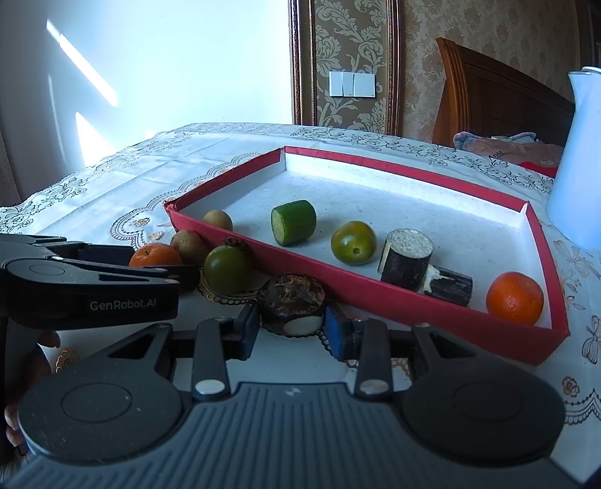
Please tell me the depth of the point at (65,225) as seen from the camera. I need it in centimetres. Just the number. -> 28.8
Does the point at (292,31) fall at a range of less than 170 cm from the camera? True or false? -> true
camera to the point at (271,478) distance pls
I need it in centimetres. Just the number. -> 3.3
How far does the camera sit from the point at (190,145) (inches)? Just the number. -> 21.0
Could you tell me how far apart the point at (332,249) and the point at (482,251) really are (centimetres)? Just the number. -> 14.3
